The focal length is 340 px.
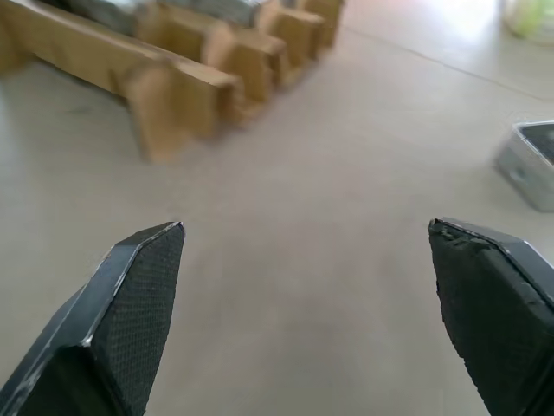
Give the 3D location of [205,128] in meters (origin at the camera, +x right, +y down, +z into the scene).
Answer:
(-0.035, -0.041, 0.179)

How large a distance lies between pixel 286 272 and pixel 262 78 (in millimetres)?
118

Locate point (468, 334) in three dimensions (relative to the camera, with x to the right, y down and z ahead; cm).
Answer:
(4.4, 2.9, 7.6)

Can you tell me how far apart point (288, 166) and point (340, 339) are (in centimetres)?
8.9

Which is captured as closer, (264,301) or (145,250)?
(145,250)

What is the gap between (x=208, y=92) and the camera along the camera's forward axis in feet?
0.536

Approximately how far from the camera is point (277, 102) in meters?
0.209

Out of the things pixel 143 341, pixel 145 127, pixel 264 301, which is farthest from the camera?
pixel 145 127

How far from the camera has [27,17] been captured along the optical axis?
0.654 feet

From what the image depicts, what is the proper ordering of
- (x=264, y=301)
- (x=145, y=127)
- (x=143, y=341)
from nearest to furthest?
(x=143, y=341), (x=264, y=301), (x=145, y=127)

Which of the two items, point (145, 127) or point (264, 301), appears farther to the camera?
point (145, 127)

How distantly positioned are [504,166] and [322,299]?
0.130 m

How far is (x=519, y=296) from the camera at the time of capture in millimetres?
61

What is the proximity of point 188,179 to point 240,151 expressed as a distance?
3.2 cm

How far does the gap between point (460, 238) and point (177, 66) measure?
0.470 feet

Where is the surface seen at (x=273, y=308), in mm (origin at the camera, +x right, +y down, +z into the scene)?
(1, 36, 121)

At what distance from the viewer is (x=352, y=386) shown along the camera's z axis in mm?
100

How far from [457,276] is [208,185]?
113 millimetres

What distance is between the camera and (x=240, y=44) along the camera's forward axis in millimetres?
188

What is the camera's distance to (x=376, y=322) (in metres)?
0.114

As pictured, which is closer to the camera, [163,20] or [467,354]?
[467,354]

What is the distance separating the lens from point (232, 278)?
0.125 m

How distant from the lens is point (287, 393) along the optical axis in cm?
10.0
